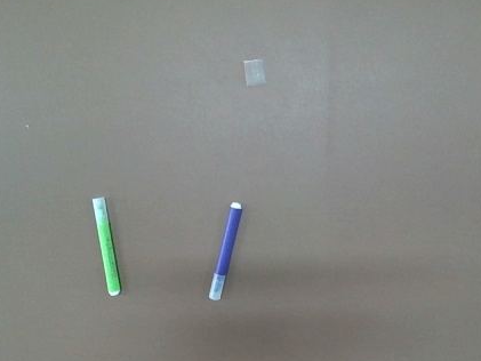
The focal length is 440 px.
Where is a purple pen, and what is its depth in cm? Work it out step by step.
Pixel: (234, 216)
Opposite edges: (214, 300), (237, 203)
Size in pixels = √((237 − 214)² + (300 − 203)²) = 100 px
Actual size ≈ 13.0 cm
Depth = focal length × actual size / size in pixels = 440 × 13.0 / 100 = 57.2 cm
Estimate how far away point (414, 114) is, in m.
0.538
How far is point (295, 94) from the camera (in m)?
0.539
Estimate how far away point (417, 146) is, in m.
0.544
